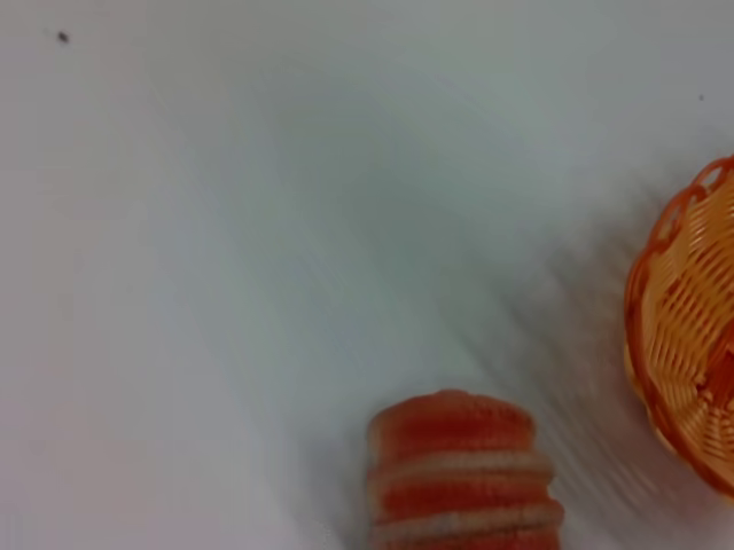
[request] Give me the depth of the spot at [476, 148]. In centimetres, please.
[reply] 30.5
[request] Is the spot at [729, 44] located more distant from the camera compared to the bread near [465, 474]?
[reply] yes
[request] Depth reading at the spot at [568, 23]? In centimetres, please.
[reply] 35.1
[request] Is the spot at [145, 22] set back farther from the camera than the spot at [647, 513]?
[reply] yes
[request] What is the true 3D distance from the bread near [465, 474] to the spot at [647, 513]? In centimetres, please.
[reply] 9.3
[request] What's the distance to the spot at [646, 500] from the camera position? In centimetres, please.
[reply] 25.3
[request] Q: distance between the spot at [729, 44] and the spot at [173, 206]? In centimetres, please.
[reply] 30.4
